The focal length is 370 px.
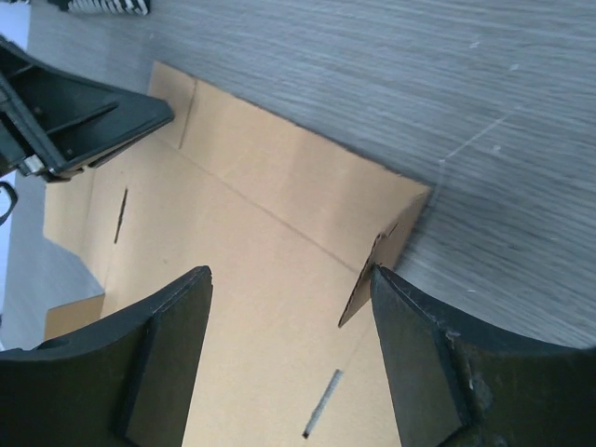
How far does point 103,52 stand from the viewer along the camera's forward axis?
0.350 m

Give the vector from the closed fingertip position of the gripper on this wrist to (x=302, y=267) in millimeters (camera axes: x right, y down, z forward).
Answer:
(8, 7, 82)

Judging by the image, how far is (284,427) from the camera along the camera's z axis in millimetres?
250

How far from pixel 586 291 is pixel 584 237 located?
2.2cm

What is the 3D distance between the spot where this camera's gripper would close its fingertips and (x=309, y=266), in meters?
0.080

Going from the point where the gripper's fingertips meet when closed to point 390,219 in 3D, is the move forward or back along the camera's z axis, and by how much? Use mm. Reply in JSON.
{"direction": "forward", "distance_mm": 45}

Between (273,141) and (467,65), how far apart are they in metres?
0.118

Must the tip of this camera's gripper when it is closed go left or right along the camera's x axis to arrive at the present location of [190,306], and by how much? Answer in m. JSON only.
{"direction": "left", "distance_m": 0.032}

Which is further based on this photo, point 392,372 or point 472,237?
point 472,237

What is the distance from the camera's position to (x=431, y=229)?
0.599 ft

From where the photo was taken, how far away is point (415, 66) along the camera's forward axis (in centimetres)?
18.1

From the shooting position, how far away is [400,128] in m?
0.188

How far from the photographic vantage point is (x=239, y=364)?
0.272 metres

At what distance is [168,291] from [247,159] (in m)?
0.153

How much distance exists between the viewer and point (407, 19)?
0.181 meters

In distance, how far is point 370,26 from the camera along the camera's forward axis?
19.3cm

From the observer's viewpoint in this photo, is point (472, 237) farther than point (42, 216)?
No

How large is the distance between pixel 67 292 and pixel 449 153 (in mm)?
457

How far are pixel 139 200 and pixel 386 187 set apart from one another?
23.7cm

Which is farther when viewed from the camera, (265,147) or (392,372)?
(265,147)

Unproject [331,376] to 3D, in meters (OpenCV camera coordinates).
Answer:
(0.024, 0.092, 0.224)

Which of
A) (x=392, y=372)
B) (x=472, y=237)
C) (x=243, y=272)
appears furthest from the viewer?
(x=243, y=272)

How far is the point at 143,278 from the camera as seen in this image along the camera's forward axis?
339mm

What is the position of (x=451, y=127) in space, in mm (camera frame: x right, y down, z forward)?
(75, -48, 173)

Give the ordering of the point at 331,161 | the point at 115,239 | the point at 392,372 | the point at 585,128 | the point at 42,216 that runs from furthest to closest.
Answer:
the point at 42,216
the point at 115,239
the point at 331,161
the point at 585,128
the point at 392,372

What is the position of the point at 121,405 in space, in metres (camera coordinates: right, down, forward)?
(-0.035, 0.037, 0.075)

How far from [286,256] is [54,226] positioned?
362mm
